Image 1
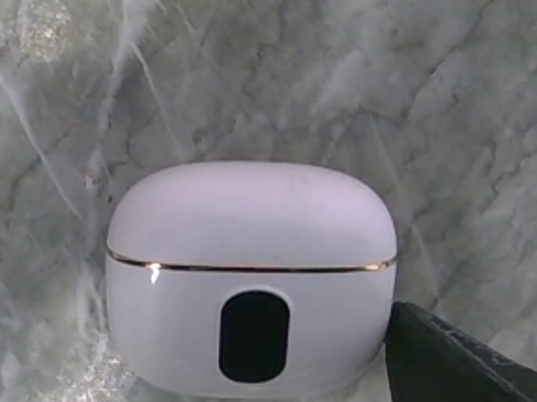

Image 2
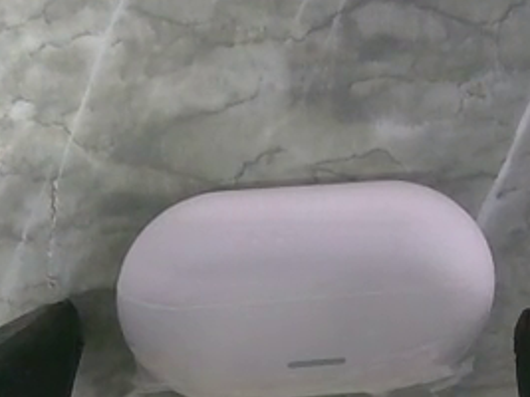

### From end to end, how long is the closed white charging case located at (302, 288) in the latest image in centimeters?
6.6 centimetres

